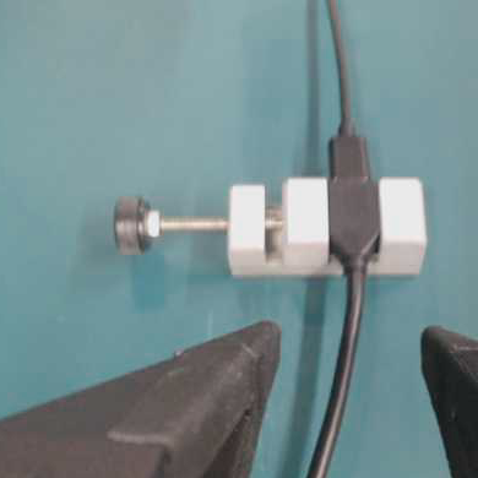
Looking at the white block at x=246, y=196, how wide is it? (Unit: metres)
0.011 m

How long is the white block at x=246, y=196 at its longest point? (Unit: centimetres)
2.8 cm

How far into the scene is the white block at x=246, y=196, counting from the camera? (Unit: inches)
9.8 in

